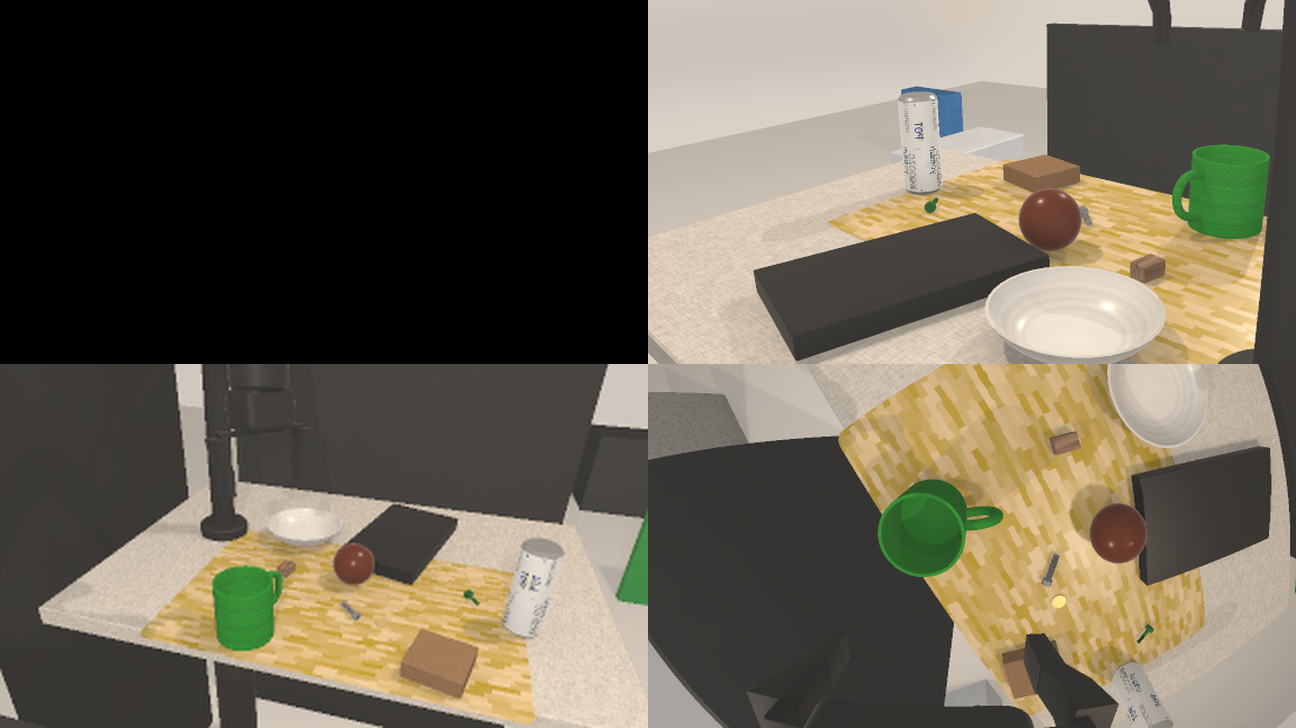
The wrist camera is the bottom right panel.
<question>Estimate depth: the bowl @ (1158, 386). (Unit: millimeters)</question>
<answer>285 mm.</answer>
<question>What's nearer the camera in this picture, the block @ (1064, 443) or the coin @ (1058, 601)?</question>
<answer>The block.</answer>
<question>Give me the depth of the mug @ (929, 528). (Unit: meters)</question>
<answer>0.350 m.</answer>
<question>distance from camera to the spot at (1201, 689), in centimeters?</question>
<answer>166.7 cm.</answer>
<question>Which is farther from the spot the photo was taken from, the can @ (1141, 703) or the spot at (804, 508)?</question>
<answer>The spot at (804, 508).</answer>
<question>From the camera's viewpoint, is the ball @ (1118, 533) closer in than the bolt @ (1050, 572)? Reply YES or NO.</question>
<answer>YES.</answer>
